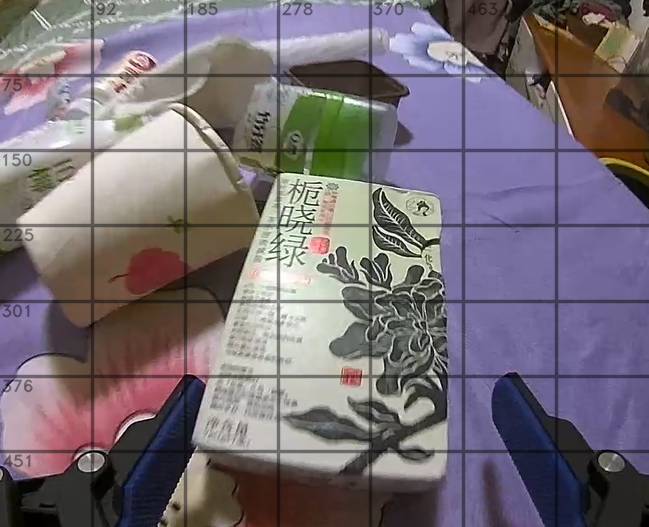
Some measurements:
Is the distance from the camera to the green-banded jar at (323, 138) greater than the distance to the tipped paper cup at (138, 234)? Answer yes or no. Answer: Yes.
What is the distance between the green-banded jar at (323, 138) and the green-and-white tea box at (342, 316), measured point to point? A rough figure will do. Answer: ~4 inches.
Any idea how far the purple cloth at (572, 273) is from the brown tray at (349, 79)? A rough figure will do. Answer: ~8 inches.
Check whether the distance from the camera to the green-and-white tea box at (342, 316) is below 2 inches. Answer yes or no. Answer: No.
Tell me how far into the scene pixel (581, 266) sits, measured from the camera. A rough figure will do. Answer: ~7 inches.
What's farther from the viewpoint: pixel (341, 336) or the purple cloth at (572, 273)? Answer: The purple cloth at (572, 273).
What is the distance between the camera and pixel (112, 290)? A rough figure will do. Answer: ~5 inches.
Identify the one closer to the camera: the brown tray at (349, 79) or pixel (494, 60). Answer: The brown tray at (349, 79).
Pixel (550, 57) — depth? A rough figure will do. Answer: ~41 inches.
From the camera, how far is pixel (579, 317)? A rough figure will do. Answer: ~6 inches.
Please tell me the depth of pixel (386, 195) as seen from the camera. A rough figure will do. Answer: ~6 inches.
